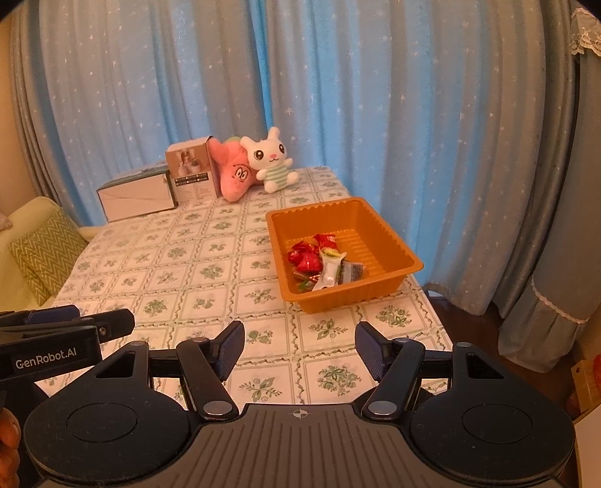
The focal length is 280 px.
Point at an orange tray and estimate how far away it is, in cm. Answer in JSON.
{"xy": [368, 241], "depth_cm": 55.7}
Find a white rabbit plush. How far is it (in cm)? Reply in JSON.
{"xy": [266, 155], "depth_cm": 76.3}
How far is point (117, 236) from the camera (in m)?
0.713
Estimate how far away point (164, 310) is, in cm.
46.5
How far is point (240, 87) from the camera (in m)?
0.817
